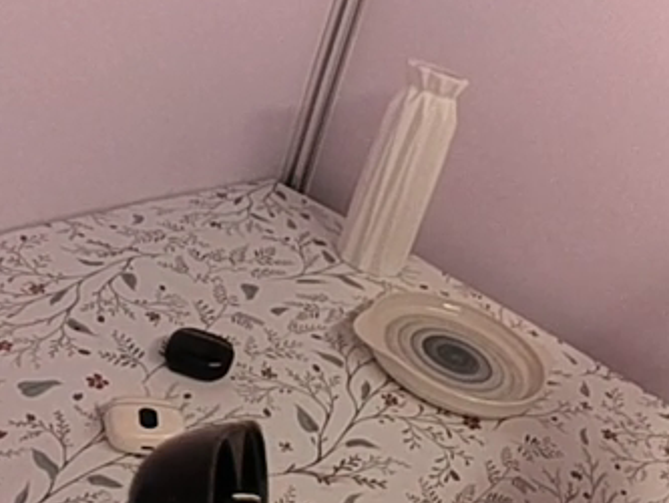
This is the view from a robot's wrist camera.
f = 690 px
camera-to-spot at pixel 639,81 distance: 72.1cm
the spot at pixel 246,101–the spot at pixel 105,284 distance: 35.0cm
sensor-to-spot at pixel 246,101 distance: 85.6cm
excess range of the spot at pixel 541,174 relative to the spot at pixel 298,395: 27.3cm
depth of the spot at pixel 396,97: 72.4cm
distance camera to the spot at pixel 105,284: 59.9cm
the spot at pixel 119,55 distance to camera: 65.5cm
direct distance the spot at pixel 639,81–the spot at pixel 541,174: 16.7cm
